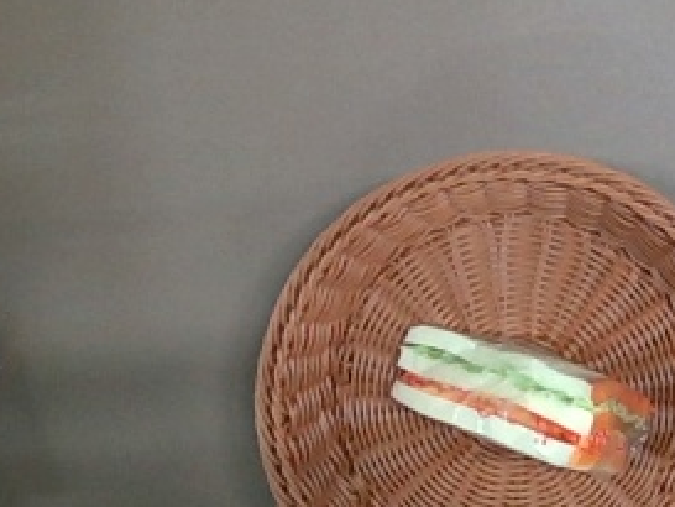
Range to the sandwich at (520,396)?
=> 49.0 cm.
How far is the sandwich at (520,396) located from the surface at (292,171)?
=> 20.4 cm.
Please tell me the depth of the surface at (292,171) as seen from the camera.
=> 59.8 cm.
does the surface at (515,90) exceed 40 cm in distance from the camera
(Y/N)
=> Y.
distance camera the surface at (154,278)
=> 61.9 cm.
